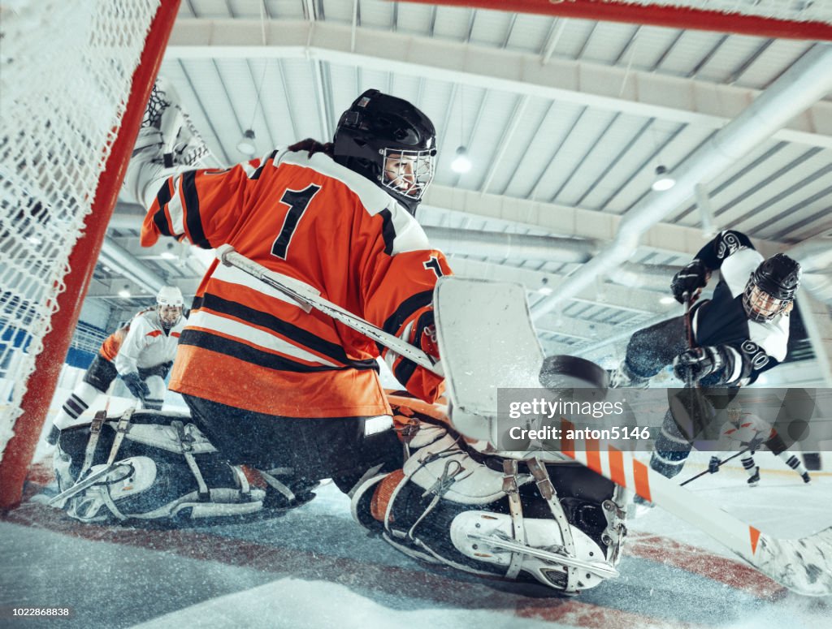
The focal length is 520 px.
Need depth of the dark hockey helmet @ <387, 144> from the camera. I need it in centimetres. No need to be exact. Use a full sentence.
The dark hockey helmet @ <387, 144> sits 118 cm from the camera.
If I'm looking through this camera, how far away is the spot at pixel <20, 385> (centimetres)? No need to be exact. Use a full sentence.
Along the camera's viewing axis, the spot at pixel <20, 385> is 79 cm out.
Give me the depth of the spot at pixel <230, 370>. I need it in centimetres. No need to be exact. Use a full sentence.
The distance from the camera to the spot at pixel <230, 370> is 95 cm.
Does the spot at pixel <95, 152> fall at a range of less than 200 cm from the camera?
Yes.
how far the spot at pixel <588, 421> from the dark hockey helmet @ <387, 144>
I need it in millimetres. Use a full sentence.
Measured point to point, the spot at pixel <588, 421> and the dark hockey helmet @ <387, 144> are 755 mm apart.
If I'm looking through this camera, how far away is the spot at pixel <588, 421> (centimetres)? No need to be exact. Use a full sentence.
Seen from the camera, the spot at pixel <588, 421> lies at a depth of 79 cm.
